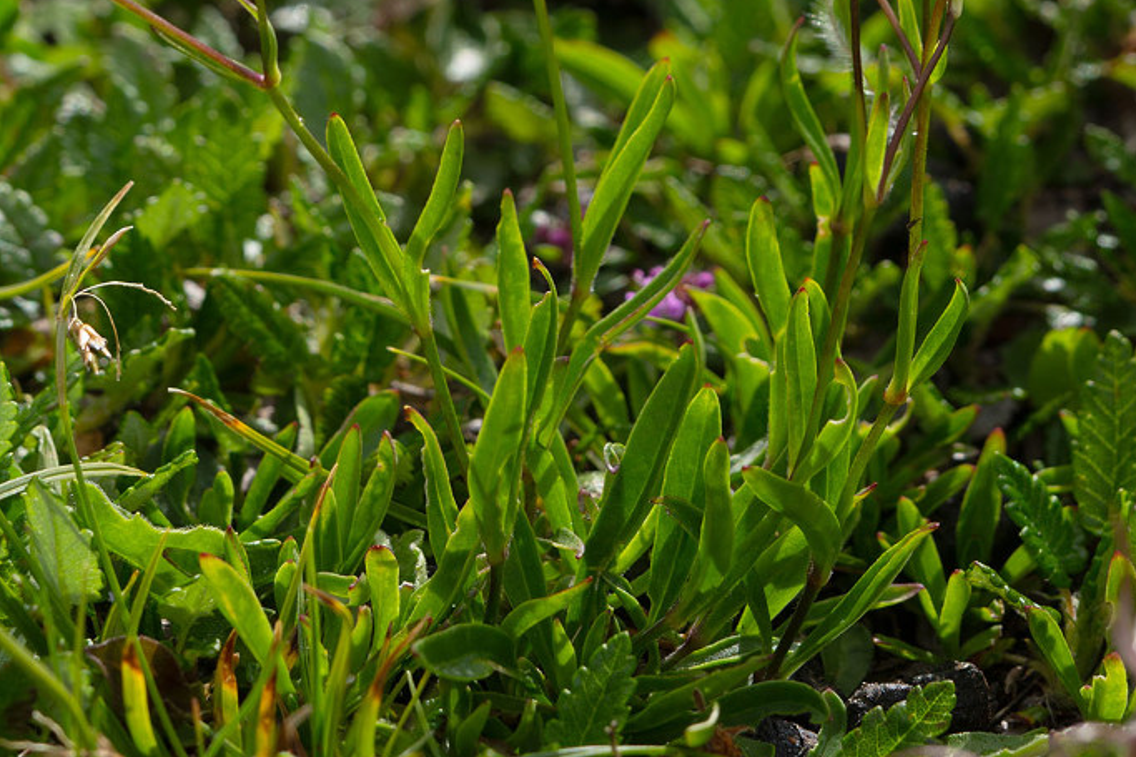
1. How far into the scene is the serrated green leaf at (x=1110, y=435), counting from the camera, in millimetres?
about 221 millimetres
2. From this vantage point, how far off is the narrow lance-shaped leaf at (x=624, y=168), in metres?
about 0.209 metres
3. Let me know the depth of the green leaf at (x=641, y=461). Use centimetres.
about 21.3 centimetres
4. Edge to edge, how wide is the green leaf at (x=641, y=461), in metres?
about 0.004 metres
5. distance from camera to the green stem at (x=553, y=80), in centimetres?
about 20.6 centimetres
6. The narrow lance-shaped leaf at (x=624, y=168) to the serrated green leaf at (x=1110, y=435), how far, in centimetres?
about 5.0 centimetres
